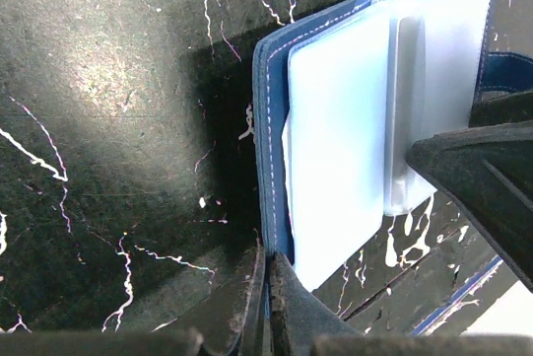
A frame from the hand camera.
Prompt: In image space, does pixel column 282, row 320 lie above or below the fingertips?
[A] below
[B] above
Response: [A]

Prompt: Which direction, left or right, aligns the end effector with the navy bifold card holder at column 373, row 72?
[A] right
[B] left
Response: [A]

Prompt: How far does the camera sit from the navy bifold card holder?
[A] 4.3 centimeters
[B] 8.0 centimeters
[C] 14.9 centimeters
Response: [C]

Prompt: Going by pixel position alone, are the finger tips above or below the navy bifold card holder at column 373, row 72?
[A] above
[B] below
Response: [B]

